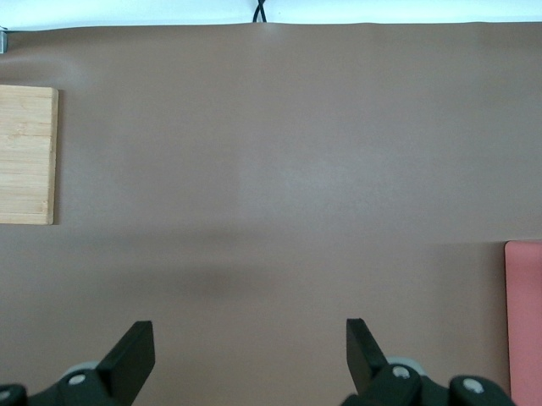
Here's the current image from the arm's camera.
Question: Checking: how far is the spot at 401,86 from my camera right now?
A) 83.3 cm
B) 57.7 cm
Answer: B)

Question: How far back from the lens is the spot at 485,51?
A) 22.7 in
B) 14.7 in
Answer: A)

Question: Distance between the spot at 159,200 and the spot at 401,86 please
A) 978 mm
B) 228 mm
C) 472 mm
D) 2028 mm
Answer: C)

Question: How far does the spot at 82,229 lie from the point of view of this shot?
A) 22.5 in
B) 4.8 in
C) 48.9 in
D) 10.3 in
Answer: A)

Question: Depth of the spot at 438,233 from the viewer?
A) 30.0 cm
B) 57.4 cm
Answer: B)

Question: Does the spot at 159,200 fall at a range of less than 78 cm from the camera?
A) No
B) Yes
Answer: B)

